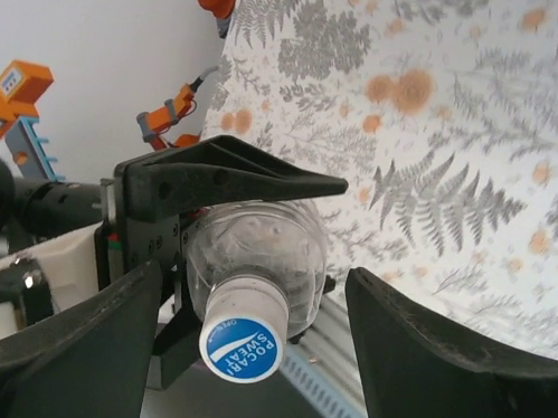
Q1. Is the breadth of the white cap smaller than 1 cm?
A1. No

Q2. Quick one: depth of the white cap?
A2. 14.6 cm

